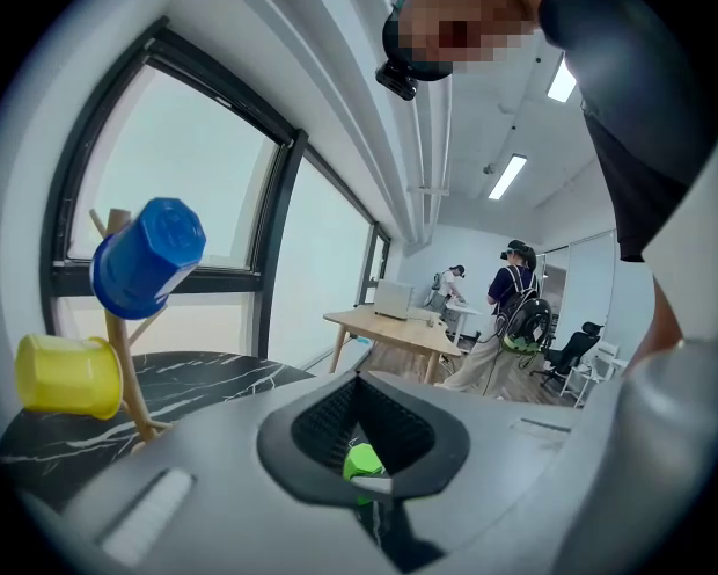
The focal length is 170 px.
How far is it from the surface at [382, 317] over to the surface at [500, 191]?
3.02 meters.
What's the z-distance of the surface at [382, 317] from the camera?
1.32 meters.
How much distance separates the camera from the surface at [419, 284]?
3.97 meters.
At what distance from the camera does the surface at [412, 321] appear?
1.32 meters.
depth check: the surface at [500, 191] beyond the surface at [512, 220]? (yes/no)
No.
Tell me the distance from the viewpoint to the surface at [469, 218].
3.55 meters.
